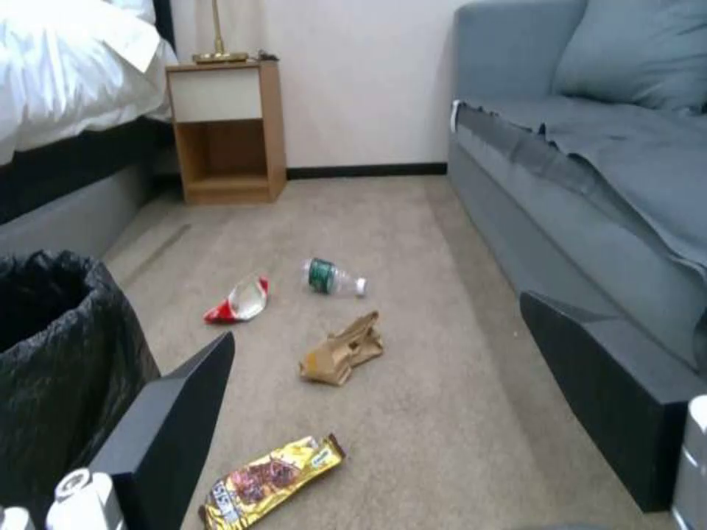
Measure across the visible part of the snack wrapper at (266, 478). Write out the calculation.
Actual size ≈ 6.7 cm
Opposite edges: (255, 460), (282, 502)
Size in the image = √((282 − 255)² + (502 − 460)²) = 50 px
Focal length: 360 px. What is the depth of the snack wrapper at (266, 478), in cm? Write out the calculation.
Distance from the camera = focal length × actual size ÷ size in the image = 360 × 6.7 ÷ 50 = 48.2 cm
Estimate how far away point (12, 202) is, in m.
0.854
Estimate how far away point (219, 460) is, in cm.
55.6
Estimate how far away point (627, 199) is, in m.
0.466
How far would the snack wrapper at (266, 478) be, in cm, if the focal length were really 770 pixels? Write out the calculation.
Distance from the camera = focal length × actual size ÷ size in the image = 770 × 6.7 ÷ 50 = 103.2 cm
